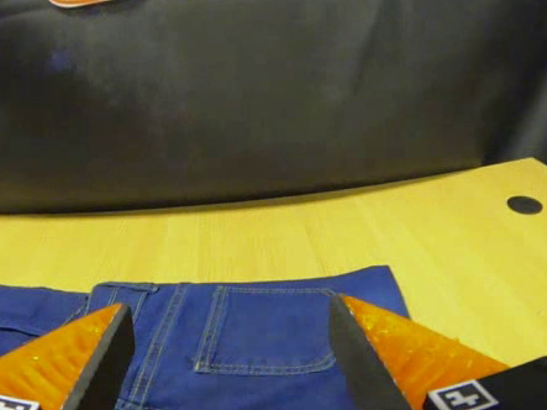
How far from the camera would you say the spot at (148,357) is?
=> 28.7 cm.
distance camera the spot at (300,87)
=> 48.5 cm.
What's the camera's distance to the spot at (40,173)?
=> 49.9 cm.
